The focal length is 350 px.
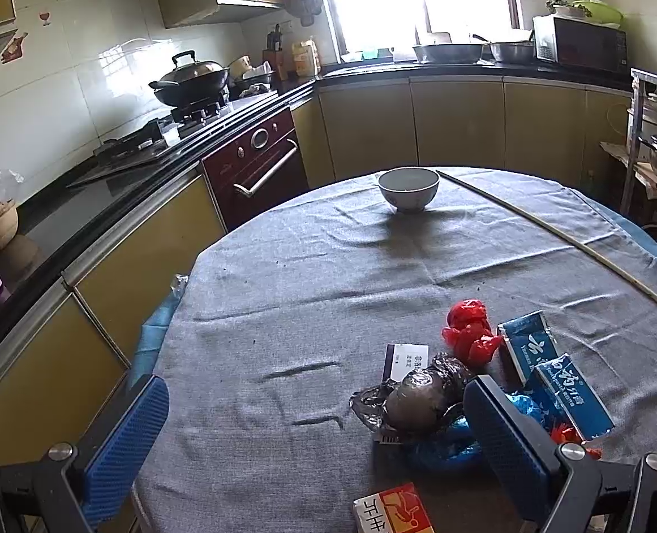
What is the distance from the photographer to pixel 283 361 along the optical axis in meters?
0.40

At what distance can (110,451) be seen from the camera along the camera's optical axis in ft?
0.21

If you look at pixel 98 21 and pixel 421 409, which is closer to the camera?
pixel 421 409

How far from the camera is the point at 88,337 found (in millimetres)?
462

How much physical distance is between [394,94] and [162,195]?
1183 millimetres

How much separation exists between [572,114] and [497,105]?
37.7 centimetres

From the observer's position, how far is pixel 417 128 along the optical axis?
1472 millimetres

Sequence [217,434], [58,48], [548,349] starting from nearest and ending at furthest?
[548,349] → [217,434] → [58,48]

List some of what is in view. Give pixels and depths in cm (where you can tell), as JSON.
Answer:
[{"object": "grey-clothed round table", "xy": [292, 286], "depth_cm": 50.9}, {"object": "red plastic wad", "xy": [471, 331], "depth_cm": 32.5}, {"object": "dark crumpled plastic bag", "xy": [420, 393], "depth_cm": 24.3}, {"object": "white bowl", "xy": [408, 190]}, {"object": "long wooden stick", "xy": [566, 237], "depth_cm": 47.5}]

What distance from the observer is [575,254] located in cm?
44.2

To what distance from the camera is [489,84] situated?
1256 mm

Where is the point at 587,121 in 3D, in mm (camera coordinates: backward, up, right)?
(-1161, 674, 1191)

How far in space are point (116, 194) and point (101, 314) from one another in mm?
228

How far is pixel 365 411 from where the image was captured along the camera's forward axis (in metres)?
0.26

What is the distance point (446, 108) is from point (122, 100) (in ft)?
4.47

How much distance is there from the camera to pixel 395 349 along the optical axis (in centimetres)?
36.0

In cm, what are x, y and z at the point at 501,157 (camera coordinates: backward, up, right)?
(-141.8, 51.0, 80.7)

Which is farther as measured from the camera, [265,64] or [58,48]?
[265,64]
